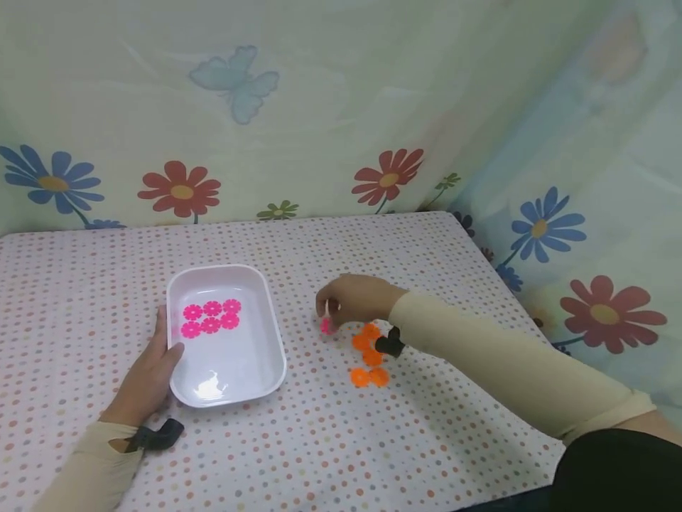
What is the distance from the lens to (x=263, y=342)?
0.560 meters

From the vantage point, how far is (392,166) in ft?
2.347

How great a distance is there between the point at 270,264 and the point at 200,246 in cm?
15.1

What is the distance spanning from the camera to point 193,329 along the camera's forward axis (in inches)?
21.16

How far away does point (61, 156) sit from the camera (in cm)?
45.6

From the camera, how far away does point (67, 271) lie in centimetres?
54.7

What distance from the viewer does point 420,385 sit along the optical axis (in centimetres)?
58.4

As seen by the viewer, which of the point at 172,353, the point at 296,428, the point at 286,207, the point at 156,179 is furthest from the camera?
the point at 286,207

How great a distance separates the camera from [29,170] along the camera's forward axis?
468mm

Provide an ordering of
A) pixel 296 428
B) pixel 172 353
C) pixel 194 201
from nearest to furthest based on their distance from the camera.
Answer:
pixel 172 353 < pixel 296 428 < pixel 194 201

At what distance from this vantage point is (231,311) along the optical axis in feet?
1.902

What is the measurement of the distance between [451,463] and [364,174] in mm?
561

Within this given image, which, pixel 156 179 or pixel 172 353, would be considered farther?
pixel 156 179

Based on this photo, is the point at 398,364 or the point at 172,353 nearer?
the point at 172,353

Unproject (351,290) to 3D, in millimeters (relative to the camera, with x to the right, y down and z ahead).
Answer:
(14, 56, 502)

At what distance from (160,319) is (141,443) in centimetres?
17.9

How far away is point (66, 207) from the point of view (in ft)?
1.786

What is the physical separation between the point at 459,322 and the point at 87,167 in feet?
1.950

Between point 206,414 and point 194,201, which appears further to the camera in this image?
point 194,201

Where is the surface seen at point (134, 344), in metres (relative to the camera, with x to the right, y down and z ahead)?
(-0.334, 0.161, 0.502)

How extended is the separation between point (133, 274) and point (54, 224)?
202mm

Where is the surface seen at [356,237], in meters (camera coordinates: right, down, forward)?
(0.033, -0.047, 0.784)

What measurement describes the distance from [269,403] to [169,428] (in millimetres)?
145
